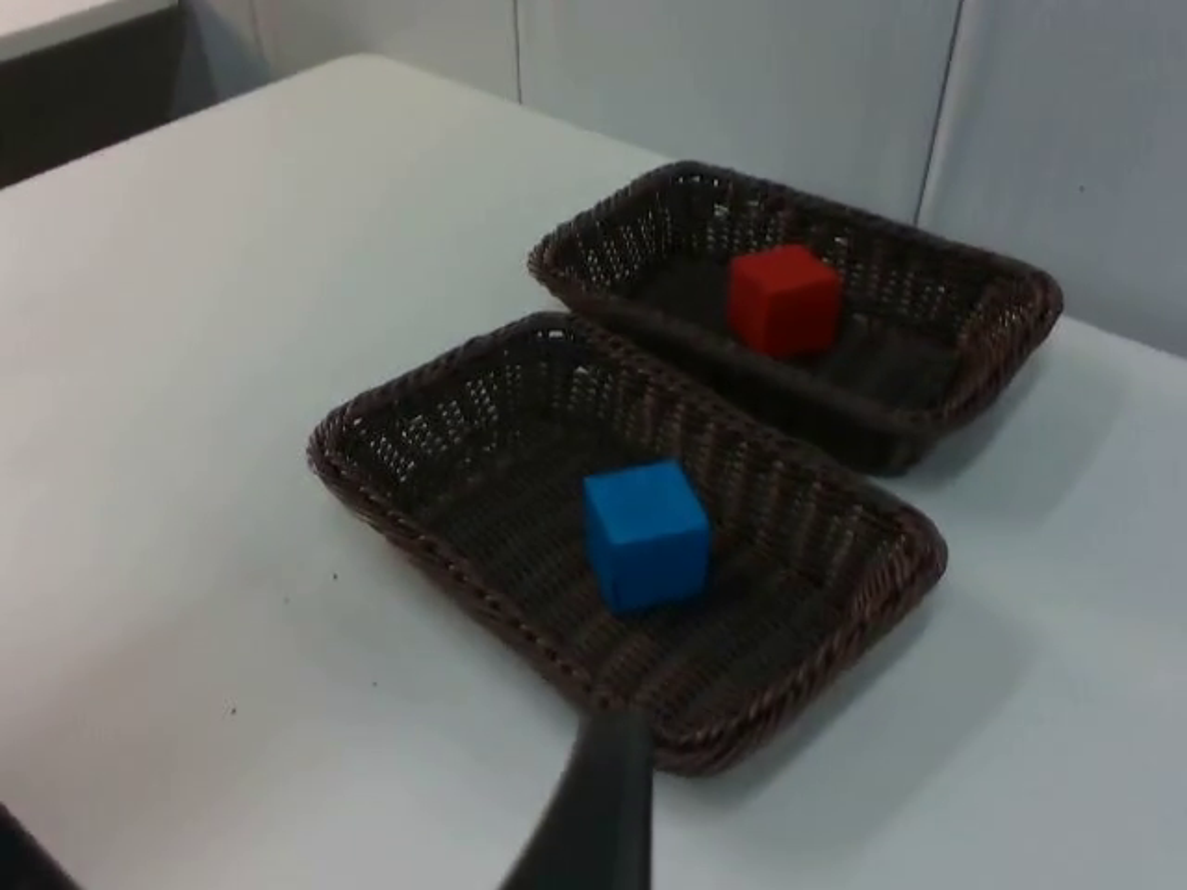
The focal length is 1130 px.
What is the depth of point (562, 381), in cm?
66.9
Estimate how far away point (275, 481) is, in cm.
65.4
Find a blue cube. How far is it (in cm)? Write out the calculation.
Location: (646, 536)
Endpoints: (632, 466), (662, 605)
Size in pixels = sqrt((662 - 632)**2 + (605 - 466)**2) = 142 px
Physical size ~ 7.0 cm
Distance from the camera = focal length * physical size / size in pixels = 1130 * 7.0 / 142 = 55.7 cm
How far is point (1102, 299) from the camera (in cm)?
78.7
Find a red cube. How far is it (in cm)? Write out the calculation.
Location: (783, 301)
Endpoints: (729, 302), (841, 302)
Size in pixels = 841 - 729 = 112 px
Physical size ~ 6.8 cm
Distance from the camera = focal length * physical size / size in pixels = 1130 * 6.8 / 112 = 68.6 cm
